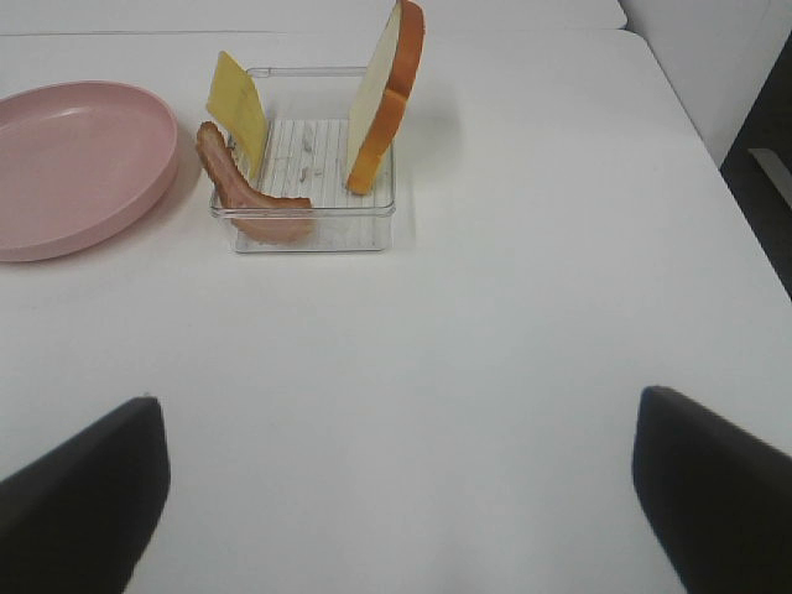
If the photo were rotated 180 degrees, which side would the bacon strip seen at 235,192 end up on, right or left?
right
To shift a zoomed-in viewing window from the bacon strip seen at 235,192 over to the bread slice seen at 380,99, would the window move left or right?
right
